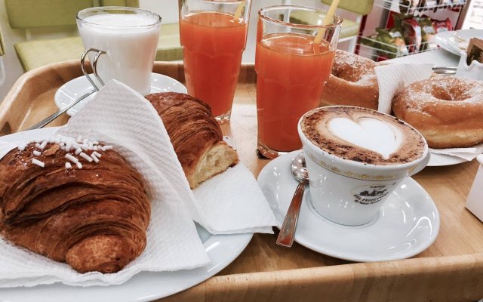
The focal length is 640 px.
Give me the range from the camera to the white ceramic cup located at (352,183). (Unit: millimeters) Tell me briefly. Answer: Approximately 482 millimeters.
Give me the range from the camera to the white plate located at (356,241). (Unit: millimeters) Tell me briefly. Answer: Approximately 491 millimeters.
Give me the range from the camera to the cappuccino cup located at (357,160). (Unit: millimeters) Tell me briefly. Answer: Approximately 468 millimeters.
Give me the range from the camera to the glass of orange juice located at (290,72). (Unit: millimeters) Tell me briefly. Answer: Approximately 594 millimeters.
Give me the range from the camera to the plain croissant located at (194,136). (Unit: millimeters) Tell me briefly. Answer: Approximately 523 millimeters.
